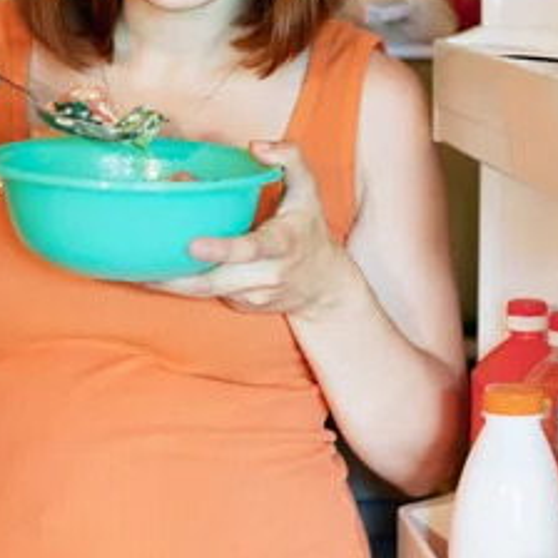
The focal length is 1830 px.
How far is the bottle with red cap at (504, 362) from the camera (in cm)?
133.7
